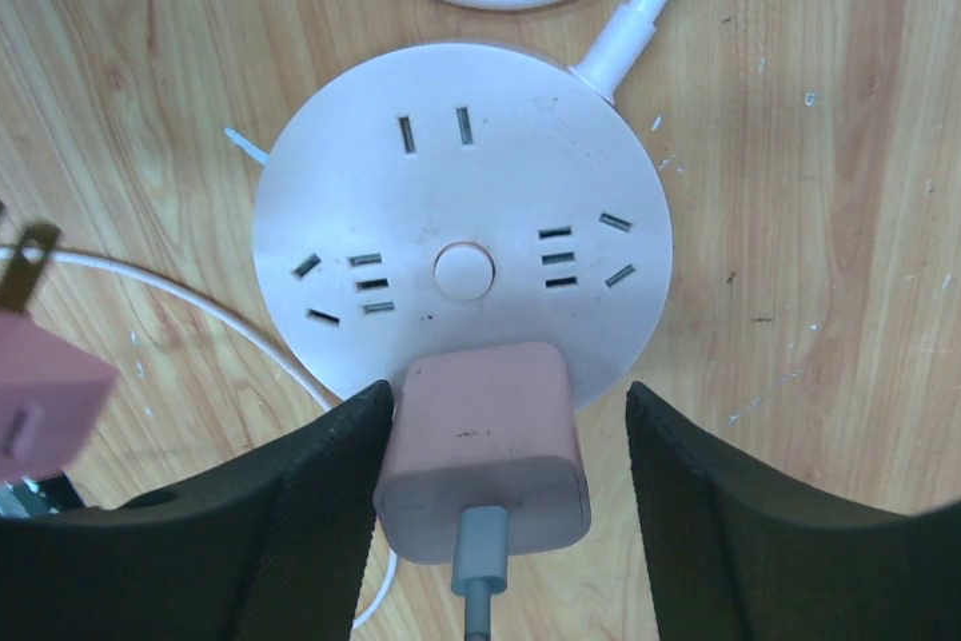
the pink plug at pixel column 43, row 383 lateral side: left
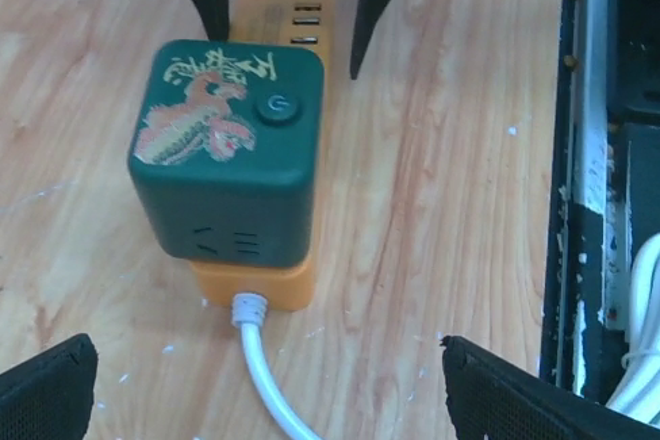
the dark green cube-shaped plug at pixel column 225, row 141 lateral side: left
